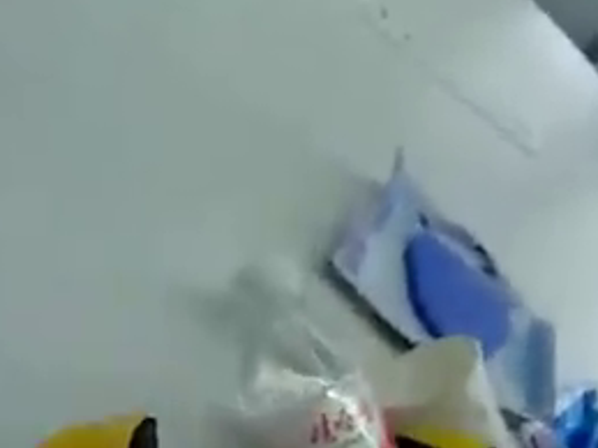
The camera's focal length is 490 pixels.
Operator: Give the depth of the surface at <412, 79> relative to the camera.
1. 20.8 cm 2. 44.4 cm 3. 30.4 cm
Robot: 2. 44.4 cm
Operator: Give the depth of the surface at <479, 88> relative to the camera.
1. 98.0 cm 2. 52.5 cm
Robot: 2. 52.5 cm
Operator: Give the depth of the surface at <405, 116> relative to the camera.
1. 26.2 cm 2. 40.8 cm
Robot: 2. 40.8 cm
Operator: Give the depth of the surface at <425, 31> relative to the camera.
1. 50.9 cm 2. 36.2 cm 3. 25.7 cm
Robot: 1. 50.9 cm
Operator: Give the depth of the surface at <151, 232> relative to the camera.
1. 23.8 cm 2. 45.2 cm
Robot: 1. 23.8 cm
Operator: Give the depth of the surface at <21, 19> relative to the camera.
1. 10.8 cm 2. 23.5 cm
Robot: 2. 23.5 cm
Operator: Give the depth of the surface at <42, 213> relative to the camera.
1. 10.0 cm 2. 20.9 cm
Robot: 2. 20.9 cm
